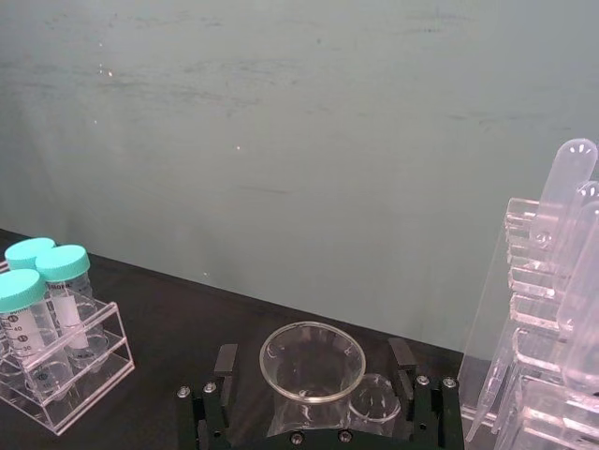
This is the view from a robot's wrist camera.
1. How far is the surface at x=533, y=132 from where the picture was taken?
Around 54.4 cm.
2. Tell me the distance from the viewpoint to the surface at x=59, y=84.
Depth: 88.2 cm.
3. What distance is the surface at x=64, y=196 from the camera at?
Depth: 107.8 cm.
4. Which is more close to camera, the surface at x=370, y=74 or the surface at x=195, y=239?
The surface at x=370, y=74 is closer.
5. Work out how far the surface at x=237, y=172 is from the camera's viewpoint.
Looks like 80.2 cm.
